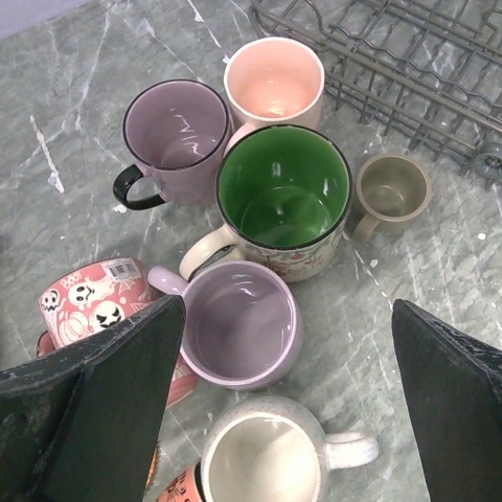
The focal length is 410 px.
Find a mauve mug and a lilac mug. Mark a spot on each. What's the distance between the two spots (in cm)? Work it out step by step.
Mauve mug: pixel (177, 136), depth ~ 40.2 cm
Lilac mug: pixel (240, 324), depth ~ 38.0 cm
Offset across the image ~ 19.2 cm
Depth offset = 40.2 - 38.0 = 2.2 cm
Distance = sqrt(offset across the image**2 + depth offset**2) = sqrt(19.2**2 + 2.2**2) = 19.3 cm
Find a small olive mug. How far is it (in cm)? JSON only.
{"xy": [391, 190], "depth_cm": 40.5}
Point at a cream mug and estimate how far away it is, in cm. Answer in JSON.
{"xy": [266, 460], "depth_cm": 34.8}
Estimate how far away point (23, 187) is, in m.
0.421
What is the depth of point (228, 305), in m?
0.385
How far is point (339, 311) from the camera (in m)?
0.384
